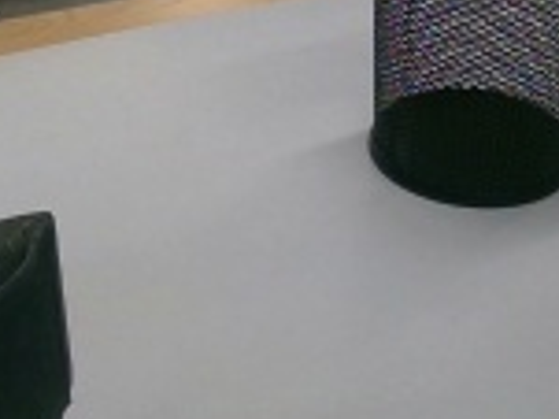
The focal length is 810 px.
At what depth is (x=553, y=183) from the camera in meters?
0.294

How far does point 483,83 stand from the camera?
0.265m

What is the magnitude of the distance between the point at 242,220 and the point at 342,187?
4.2 centimetres

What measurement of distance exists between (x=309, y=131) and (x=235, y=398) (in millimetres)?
146

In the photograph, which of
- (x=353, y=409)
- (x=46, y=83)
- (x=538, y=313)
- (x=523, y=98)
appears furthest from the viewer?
(x=46, y=83)

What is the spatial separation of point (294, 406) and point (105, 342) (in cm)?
6.1

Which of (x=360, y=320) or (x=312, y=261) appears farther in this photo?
(x=312, y=261)

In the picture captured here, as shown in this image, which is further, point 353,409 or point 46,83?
point 46,83

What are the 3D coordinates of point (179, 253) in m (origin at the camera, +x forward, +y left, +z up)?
(0.273, 0.033, -0.015)

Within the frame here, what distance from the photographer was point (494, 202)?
0.948 feet

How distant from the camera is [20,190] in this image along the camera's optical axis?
307 millimetres

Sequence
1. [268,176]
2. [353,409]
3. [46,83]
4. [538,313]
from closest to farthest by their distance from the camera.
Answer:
[353,409]
[538,313]
[268,176]
[46,83]

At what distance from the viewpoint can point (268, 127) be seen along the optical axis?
0.341 meters

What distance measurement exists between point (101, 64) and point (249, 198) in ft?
0.443

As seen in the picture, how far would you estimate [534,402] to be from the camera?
217 mm

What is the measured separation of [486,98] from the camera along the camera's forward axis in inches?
10.53

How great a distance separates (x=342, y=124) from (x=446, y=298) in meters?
0.113

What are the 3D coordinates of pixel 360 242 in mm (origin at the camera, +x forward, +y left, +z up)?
(276, -29, -11)

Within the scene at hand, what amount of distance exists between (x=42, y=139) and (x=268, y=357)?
0.156 metres

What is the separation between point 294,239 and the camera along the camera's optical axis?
10.99 inches

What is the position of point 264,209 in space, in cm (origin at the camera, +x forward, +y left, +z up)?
(29.3, 0.5, 0.0)

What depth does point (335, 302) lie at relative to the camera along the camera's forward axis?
9.92 inches

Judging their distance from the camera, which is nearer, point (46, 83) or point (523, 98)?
point (523, 98)
